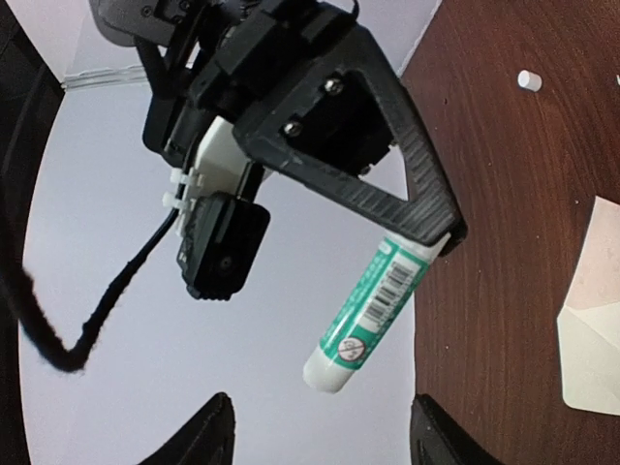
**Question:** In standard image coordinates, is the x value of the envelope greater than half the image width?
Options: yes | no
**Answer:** yes

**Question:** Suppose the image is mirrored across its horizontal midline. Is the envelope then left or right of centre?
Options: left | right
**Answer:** right

